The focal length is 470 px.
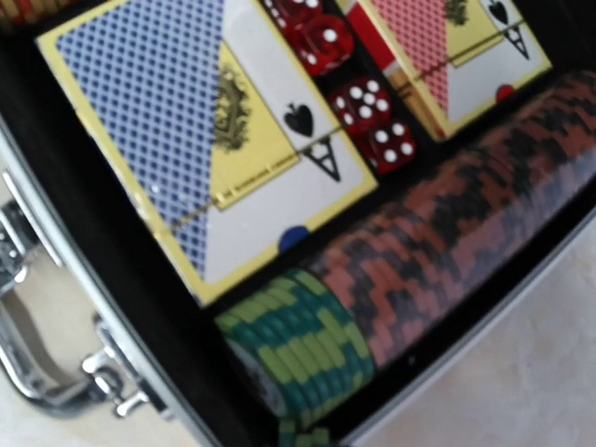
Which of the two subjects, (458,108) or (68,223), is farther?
(458,108)

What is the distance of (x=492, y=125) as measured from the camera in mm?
162

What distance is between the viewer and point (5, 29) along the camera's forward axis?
116 millimetres

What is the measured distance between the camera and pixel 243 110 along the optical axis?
135mm

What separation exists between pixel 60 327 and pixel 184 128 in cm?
7.3

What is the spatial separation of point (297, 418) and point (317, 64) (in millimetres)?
109

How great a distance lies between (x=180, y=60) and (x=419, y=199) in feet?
0.26

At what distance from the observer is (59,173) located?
0.370 ft

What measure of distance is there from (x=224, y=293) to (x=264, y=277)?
13mm

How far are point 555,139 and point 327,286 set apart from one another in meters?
0.09

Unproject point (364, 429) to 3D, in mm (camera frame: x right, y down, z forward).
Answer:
(20, 59, 129)

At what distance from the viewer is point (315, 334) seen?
0.381 ft

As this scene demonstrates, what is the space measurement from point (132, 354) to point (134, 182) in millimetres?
45

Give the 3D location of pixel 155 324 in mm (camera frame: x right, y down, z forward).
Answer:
(-35, 26, 117)

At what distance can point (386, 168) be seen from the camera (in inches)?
5.98

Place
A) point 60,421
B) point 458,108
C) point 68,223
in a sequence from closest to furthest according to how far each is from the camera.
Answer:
point 68,223 → point 60,421 → point 458,108

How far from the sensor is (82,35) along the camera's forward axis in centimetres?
12.4

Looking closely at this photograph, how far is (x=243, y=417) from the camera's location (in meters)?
0.12

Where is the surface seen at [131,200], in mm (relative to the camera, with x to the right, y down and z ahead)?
(-44, -6, 124)

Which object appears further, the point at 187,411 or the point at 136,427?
the point at 136,427

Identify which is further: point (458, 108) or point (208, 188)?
point (458, 108)

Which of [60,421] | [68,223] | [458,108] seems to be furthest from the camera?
[458,108]

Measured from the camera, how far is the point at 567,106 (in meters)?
0.15
